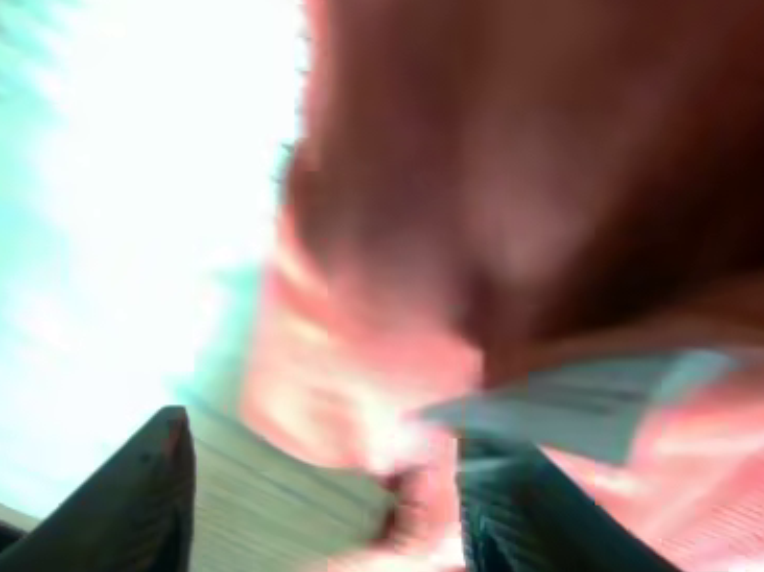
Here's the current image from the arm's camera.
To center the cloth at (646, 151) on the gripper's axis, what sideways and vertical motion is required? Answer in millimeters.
right 62, then up 28
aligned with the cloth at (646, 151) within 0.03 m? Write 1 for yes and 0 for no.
0
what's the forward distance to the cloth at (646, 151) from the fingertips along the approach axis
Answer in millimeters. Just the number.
51
